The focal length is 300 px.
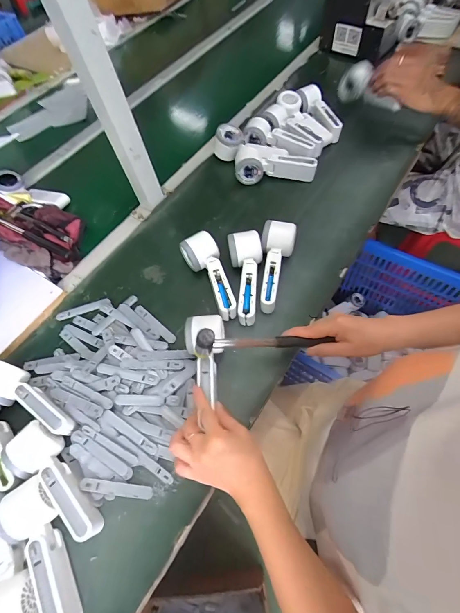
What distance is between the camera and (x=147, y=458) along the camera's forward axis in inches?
16.36

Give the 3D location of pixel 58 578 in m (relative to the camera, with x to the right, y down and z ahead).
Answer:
(-0.199, 0.315, 0.352)

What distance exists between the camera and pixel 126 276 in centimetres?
58.2

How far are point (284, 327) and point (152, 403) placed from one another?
0.773ft

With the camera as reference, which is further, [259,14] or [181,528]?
[259,14]

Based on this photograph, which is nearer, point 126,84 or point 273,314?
point 273,314

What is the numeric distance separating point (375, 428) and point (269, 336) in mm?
234

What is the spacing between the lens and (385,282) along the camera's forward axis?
109.7cm

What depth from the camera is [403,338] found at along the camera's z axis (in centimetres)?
40.4

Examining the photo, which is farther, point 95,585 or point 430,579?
point 95,585

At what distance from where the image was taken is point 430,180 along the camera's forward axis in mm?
873

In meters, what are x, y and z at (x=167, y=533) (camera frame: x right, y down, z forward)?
(-0.080, 0.289, 0.387)

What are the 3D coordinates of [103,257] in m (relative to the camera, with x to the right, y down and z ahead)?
(-0.254, -0.098, 0.610)

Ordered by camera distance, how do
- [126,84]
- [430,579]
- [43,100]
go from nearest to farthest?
1. [430,579]
2. [43,100]
3. [126,84]

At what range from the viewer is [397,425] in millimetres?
274

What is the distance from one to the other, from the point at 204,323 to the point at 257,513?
254mm

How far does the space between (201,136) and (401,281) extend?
1.493 m

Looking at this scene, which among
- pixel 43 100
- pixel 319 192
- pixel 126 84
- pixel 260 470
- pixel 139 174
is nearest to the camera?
pixel 260 470

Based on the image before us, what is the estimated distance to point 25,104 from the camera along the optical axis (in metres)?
0.947

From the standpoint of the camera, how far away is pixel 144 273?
1.889ft

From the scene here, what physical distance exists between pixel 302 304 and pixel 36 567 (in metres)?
0.483

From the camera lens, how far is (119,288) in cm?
56.3

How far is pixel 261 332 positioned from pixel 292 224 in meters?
0.199
